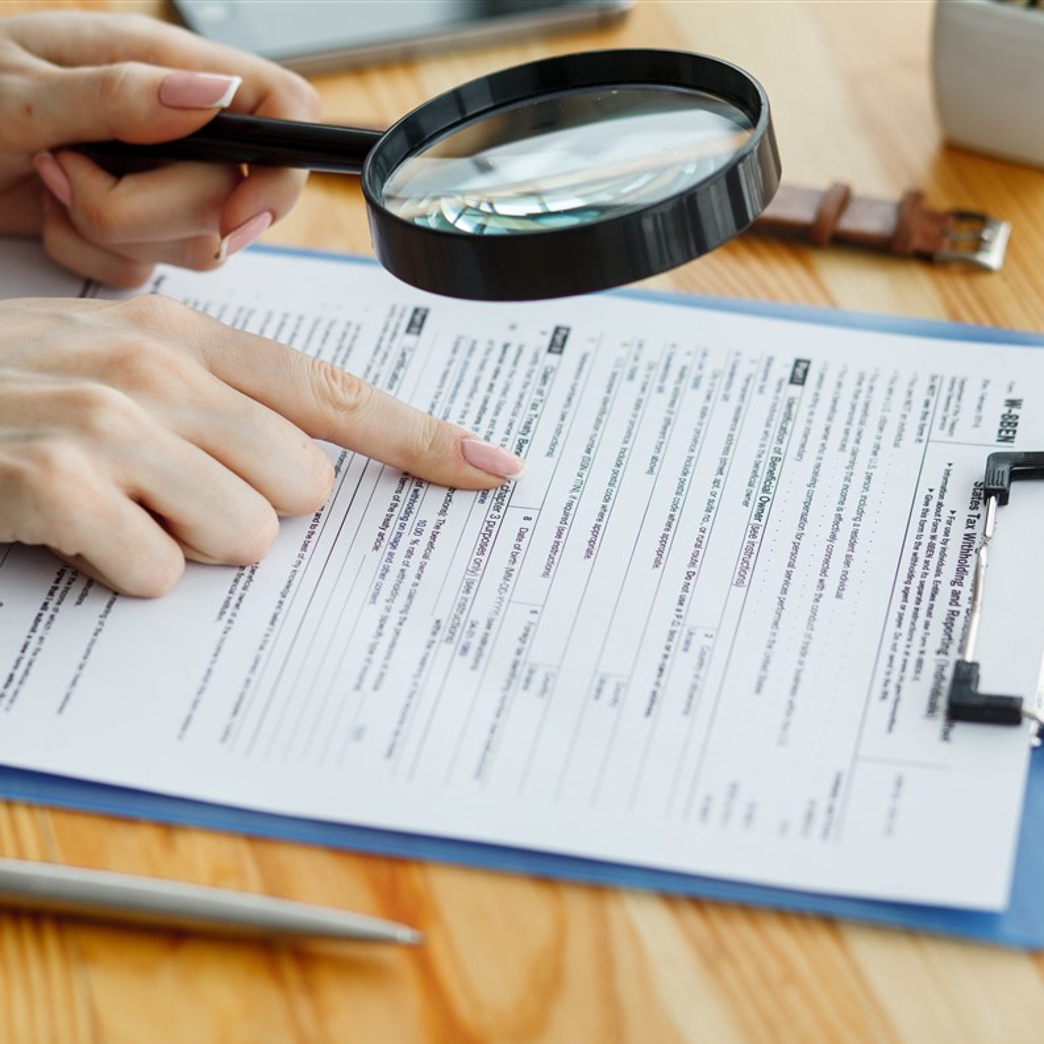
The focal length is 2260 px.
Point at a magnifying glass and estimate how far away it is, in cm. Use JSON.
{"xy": [539, 169], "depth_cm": 51.7}
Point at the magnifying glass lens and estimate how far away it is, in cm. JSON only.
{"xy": [569, 158], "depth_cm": 51.7}
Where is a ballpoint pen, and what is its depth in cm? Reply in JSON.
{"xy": [91, 894], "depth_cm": 46.2}
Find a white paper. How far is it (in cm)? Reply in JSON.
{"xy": [506, 615], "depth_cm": 50.7}
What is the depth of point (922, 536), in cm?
51.4
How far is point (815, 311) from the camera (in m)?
0.581
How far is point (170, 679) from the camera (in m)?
0.502
